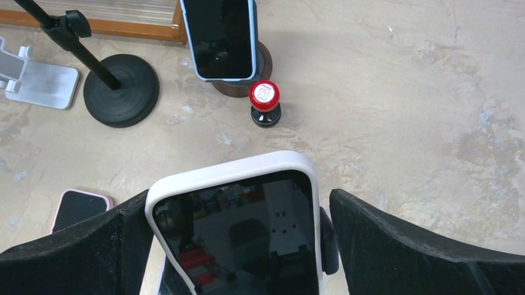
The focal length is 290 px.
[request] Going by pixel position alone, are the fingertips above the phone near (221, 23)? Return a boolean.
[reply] False
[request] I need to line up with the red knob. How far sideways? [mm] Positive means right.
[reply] +21
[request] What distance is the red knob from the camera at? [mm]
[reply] 332
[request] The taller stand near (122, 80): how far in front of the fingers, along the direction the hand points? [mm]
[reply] 271
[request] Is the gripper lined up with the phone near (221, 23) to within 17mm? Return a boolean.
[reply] False
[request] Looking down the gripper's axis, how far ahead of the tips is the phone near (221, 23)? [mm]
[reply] 235
